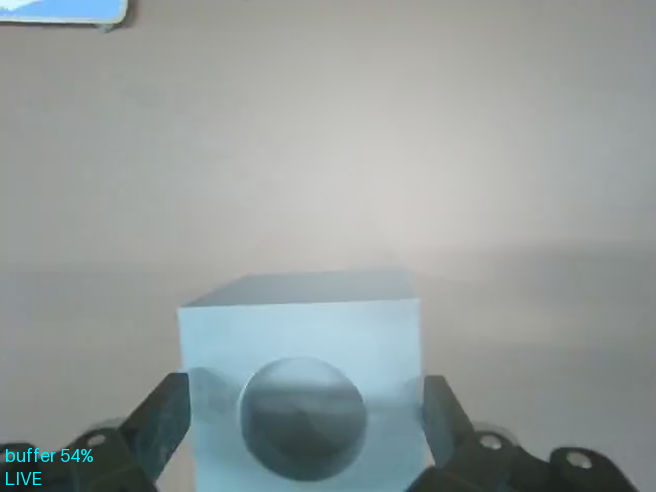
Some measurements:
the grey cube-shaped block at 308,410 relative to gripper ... Left by 0.0 centimeters; down by 1.3 centimeters; forward by 0.1 centimeters
